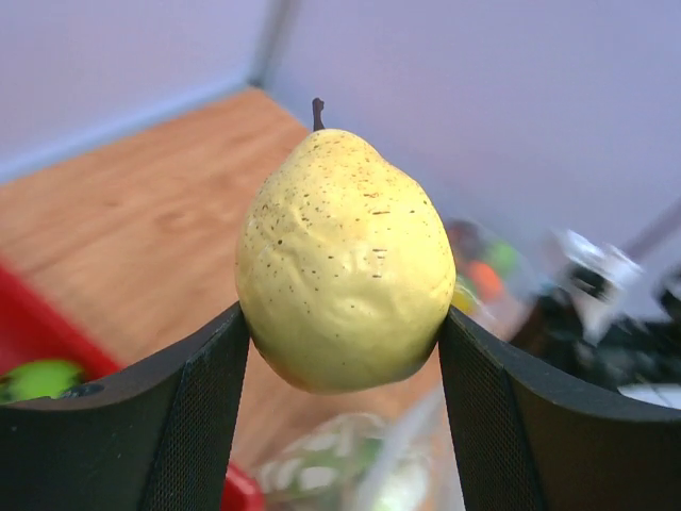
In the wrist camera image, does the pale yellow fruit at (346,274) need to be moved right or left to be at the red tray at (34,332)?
Left.
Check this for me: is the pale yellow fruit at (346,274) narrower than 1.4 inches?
No.
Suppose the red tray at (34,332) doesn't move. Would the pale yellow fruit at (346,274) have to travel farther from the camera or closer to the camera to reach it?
Farther.
